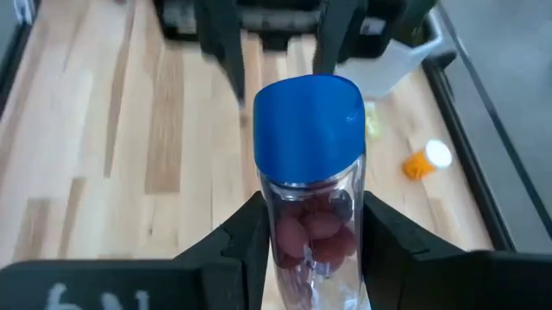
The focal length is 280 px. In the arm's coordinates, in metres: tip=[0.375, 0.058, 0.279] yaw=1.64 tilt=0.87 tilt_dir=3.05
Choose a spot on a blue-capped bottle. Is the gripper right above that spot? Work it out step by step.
Blue-capped bottle: at (311, 172)
Spot straight below the gripper: (307, 204)
Error right in the image ≈ -0.008 m
Error up in the image ≈ -0.002 m
Image right, in the arm's axes = (cos(yaw), sin(yaw)) = (cos(1.64), sin(1.64)) = (-0.069, 0.998)
Image up, in the arm's axes = (-sin(yaw), cos(yaw)) = (-0.998, -0.069)
Move = error right * image right + error up * image up = -0.008 * (-0.069, 0.998) + (-0.002) * (-0.998, -0.069) = (0.003, -0.008) m
Goal = tip + move = (0.375, 0.058) + (0.003, -0.008) = (0.378, 0.050) m
Length of the move = sqrt(0.003^2 + (-0.008)^2) = 0.009 m
Lined up (within 0.02 m)? 0.009 < 0.02, so yes
